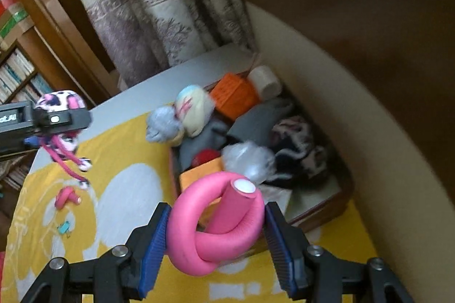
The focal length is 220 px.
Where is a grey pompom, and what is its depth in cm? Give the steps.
Position in the image: (161, 122)
Opposite edges: (164, 142), (166, 106)
Apparent size = sqrt((166 - 164)**2 + (142 - 106)**2) = 36 px
Real size ~ 4.5 cm
Depth = focal length * real size / apparent size = 220 * 4.5 / 36 = 27.5 cm
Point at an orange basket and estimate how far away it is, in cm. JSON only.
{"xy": [234, 96], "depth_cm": 30.3}
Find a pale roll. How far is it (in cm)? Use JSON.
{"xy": [265, 82], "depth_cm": 28.7}
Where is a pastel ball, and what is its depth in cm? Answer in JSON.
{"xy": [192, 109], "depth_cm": 27.3}
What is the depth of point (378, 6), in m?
0.084
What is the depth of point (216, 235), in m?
0.107
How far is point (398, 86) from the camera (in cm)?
10.2
